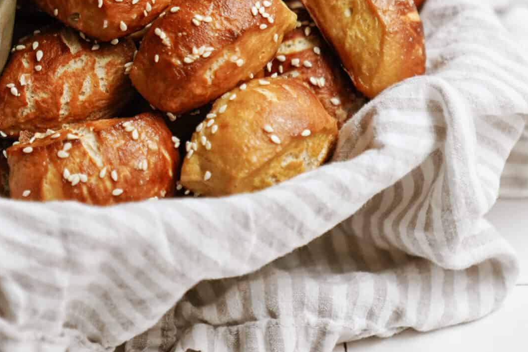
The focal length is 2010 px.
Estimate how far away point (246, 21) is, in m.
0.730
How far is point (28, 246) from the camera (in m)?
0.683
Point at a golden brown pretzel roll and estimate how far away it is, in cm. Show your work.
Pixel: (96, 162)
Edges: (9, 168), (177, 156)
Size in pixels = √((177 - 9)² + (168 - 156)²) = 168 px
Physical size ≈ 6.0 cm
Depth = focal length × physical size / size in pixels = 2010 × 6.0 / 168 = 71.8 cm
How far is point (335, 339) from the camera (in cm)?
73.9
